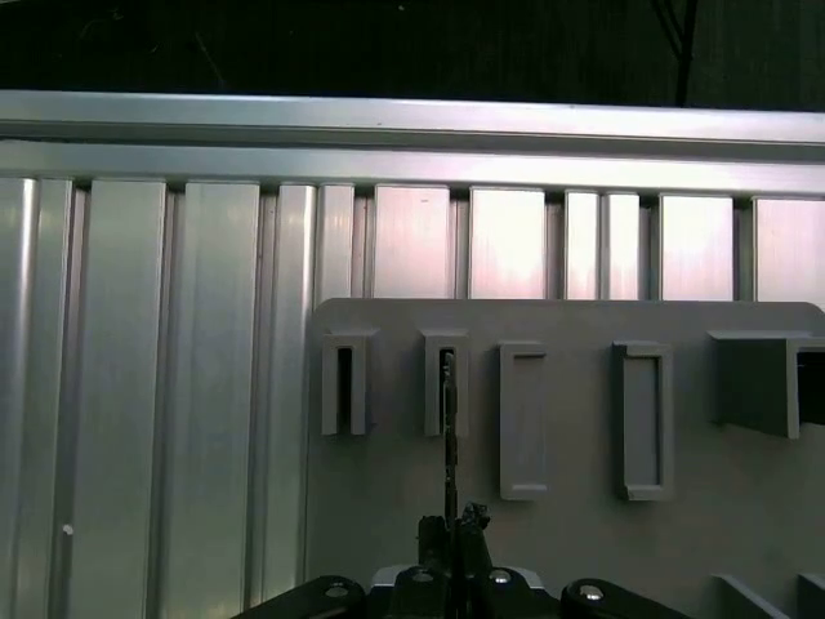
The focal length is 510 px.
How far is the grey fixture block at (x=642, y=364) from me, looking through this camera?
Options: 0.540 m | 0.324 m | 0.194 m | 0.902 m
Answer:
0.194 m
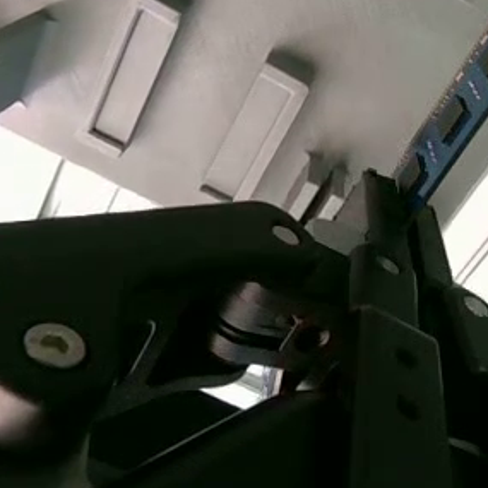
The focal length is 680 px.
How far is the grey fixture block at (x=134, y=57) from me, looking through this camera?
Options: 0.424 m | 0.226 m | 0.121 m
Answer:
0.226 m
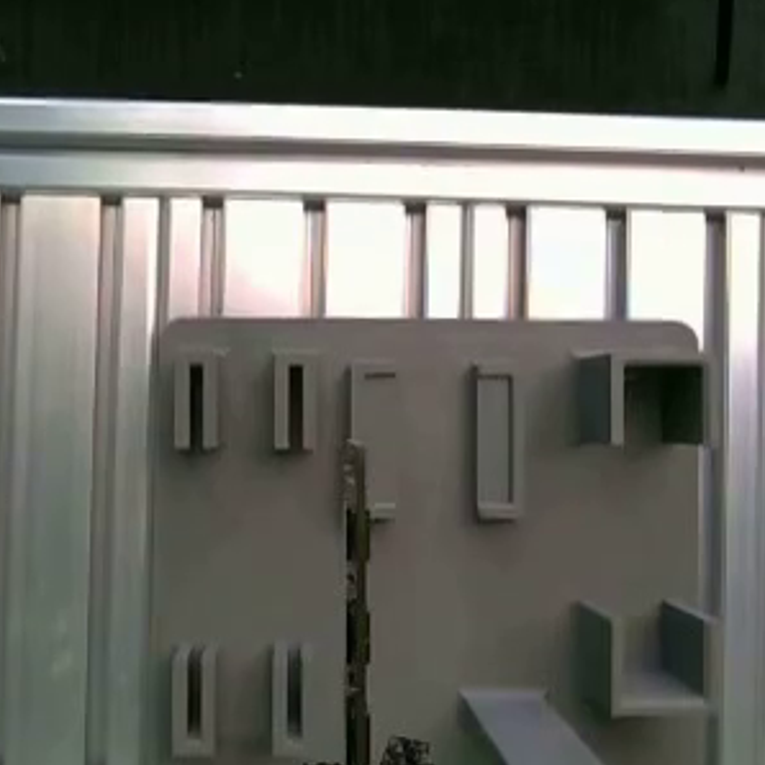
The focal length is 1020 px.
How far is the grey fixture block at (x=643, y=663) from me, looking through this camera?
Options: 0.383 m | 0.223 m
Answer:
0.383 m
